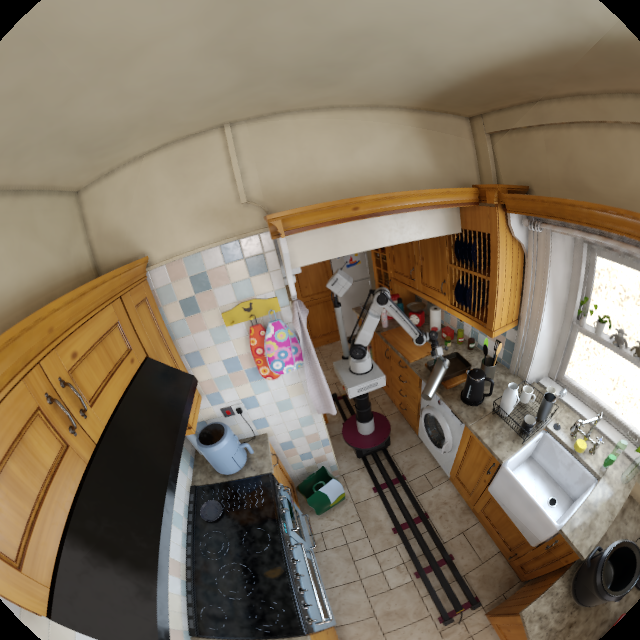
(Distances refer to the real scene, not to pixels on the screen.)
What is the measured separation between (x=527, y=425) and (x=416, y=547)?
49.05 inches

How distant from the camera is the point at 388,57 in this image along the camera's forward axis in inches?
20.59

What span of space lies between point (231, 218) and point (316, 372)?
0.975m

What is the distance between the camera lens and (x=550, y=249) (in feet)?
3.355

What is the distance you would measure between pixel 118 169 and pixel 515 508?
2.833 meters

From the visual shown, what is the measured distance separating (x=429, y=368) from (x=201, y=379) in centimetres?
161.6

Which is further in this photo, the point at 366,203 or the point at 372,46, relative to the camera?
the point at 366,203

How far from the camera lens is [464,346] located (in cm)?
203.8

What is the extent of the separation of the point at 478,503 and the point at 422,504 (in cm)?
50.1

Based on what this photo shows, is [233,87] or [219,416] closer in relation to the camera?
[233,87]

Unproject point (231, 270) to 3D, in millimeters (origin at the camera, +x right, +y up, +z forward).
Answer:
(-441, 247, 1209)

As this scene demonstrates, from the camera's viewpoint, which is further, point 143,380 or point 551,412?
point 551,412

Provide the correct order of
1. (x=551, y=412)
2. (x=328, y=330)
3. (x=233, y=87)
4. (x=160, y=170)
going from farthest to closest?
1. (x=328, y=330)
2. (x=551, y=412)
3. (x=160, y=170)
4. (x=233, y=87)

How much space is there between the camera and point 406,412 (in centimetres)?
242.0

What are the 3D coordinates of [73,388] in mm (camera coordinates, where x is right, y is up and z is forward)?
(-641, -178, 427)

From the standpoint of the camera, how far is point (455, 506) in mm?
1513

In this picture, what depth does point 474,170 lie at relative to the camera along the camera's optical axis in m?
1.297

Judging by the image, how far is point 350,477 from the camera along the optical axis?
2.065 meters

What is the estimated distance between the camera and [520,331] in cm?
141.6

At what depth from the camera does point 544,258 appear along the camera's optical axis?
108.8cm

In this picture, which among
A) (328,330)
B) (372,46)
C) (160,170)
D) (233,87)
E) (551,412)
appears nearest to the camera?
(372,46)

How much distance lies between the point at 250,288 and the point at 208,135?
2.700ft

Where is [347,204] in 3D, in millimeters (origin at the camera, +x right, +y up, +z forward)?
(118, 494, 1015)
